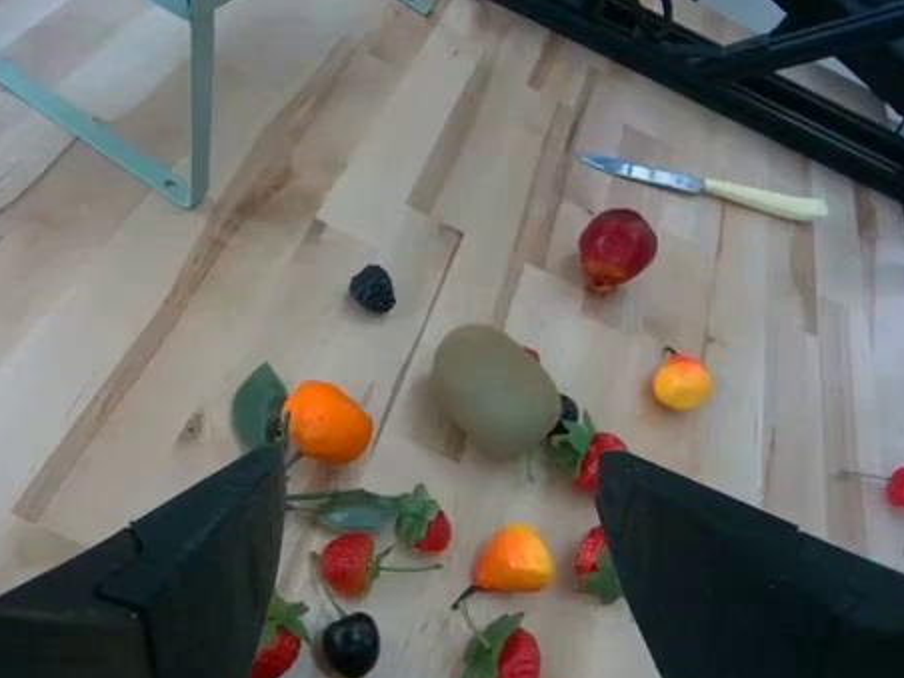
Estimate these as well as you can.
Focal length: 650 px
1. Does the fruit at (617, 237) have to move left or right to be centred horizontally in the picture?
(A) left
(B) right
(A) left
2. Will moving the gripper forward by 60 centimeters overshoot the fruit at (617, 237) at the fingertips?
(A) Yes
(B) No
(A) Yes
